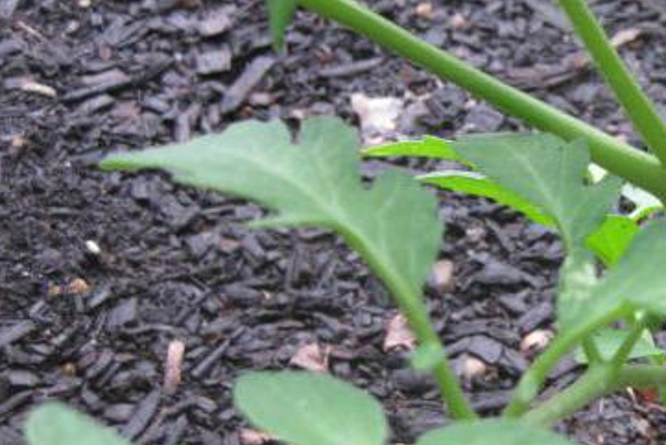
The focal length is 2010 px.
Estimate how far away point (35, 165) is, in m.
0.370
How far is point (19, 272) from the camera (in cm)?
34.3
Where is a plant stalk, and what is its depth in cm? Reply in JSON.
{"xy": [587, 28], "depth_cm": 21.4}
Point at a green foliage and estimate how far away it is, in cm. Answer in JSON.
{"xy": [310, 192], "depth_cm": 18.4}
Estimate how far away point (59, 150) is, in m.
0.375
